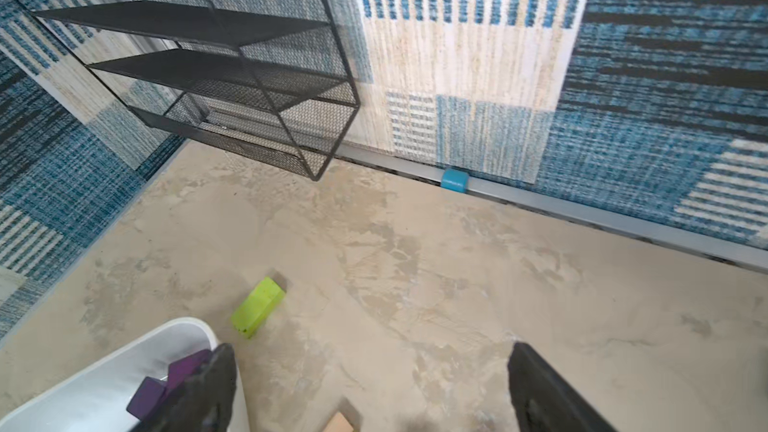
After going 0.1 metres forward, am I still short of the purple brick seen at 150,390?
Yes.

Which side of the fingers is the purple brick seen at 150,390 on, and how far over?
Left: 22.7 centimetres.

